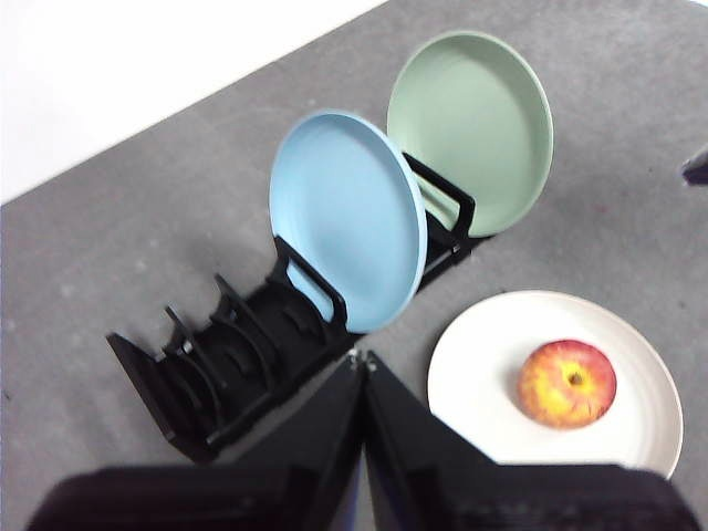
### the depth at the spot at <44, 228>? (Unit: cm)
Roughly 62.8 centimetres.

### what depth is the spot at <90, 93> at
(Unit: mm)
Roughly 659 millimetres.

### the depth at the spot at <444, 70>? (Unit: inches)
Roughly 20.1 inches.

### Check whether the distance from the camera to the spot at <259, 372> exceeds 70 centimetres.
No.

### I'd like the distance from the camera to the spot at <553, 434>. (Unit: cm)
Roughly 42.5 centimetres.

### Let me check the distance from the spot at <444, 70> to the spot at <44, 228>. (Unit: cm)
Roughly 51.5 centimetres.

